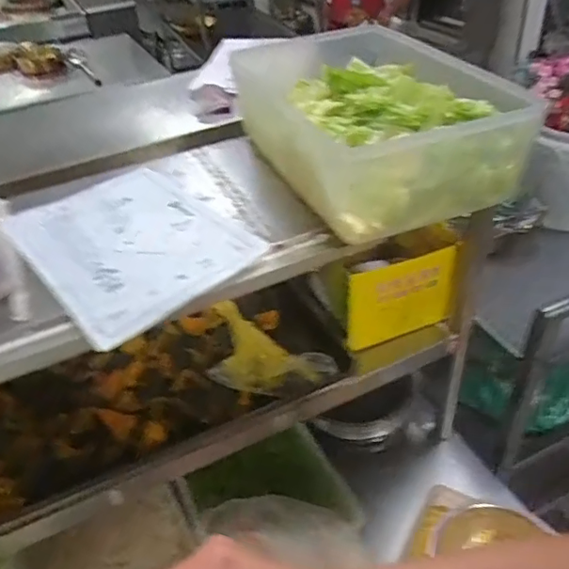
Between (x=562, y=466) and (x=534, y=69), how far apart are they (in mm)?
977

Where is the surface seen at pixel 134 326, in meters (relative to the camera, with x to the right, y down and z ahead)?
(-0.146, 0.041, 0.536)

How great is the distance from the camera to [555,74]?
1230 mm

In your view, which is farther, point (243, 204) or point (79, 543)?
point (79, 543)

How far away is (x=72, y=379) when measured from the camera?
0.83 m

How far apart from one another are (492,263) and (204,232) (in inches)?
31.22

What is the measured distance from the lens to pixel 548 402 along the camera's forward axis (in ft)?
3.93

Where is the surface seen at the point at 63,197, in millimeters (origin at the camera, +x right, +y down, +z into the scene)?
(-295, -117, 731)

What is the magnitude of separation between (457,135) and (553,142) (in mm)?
682

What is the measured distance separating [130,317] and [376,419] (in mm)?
679

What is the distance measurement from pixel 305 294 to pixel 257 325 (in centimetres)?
9.6

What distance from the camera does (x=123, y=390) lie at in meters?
0.81

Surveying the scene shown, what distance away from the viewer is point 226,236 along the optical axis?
24.67 inches

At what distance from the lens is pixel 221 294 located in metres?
0.59

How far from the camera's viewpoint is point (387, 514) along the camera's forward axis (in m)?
1.02

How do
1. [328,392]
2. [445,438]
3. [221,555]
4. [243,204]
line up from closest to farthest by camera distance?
[221,555] < [243,204] < [328,392] < [445,438]

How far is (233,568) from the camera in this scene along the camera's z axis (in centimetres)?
39.1

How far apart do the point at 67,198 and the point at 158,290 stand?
25.0 cm

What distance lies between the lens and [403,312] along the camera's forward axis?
2.850 ft

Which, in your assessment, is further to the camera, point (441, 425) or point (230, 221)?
point (441, 425)

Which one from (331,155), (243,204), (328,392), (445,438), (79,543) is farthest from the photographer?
(445,438)

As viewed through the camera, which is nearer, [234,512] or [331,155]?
[331,155]

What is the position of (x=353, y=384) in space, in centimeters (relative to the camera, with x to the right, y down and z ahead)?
(10.4, 15.0, 82.1)
